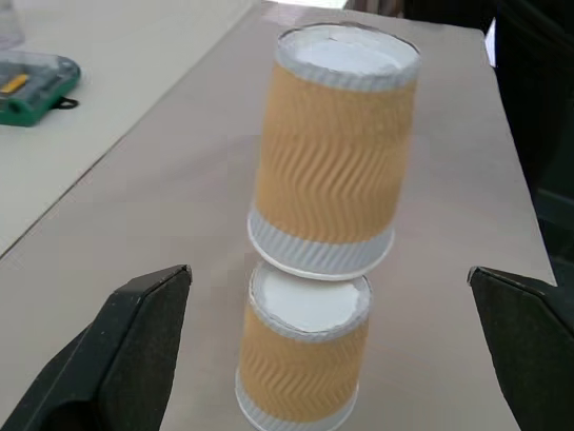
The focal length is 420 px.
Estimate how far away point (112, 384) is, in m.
0.061
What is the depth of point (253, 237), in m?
0.179
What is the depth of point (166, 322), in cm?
8.6
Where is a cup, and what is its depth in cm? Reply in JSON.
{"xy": [340, 102], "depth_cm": 12.7}
